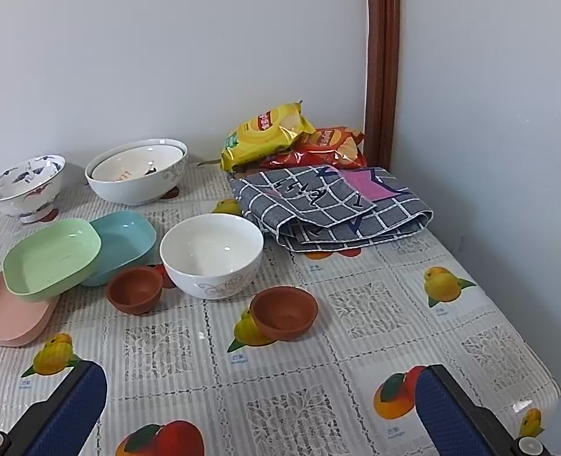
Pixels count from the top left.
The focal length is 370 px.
Input: Is the spot at (166, 242) in front of the spot at (273, 423), as seen from the camera? Write 1 for yes and 0 for no.
Output: 0
Input: Tell me the distance from the viewpoint to the spot at (52, 429). Reply in plain English.
Output: From the viewpoint of this photo, the spot at (52, 429) is 0.066 m away.
Input: Which of these is closer to the viewer: the spot at (444, 249) or the spot at (383, 335)? Reply in plain English.
Output: Between the spot at (444, 249) and the spot at (383, 335), the lens is nearest to the spot at (383, 335).
Input: Tell me how far it is between the spot at (448, 135) and the spot at (52, 429). Reply in plain English.
Output: From the spot at (448, 135) to the spot at (52, 429) it is 0.716 m.
Input: how far away is the spot at (166, 242) from the spot at (383, 335)
Reply in plain English.
Output: distance from the spot at (383, 335) to the spot at (166, 242) is roughly 0.275 m
Input: If I drew a straight line from the spot at (273, 423) to the spot at (444, 249), how long would it be? Reply in plain English.
Output: The distance from the spot at (273, 423) to the spot at (444, 249) is 0.359 m.
Input: Say the depth of the spot at (448, 135). Reply in plain English.
Output: The camera is separated from the spot at (448, 135) by 0.630 m.
Input: Please report the distance between the lens and the spot at (263, 295). Reply in plain English.
Output: Seen from the camera, the spot at (263, 295) lies at a depth of 0.395 m.
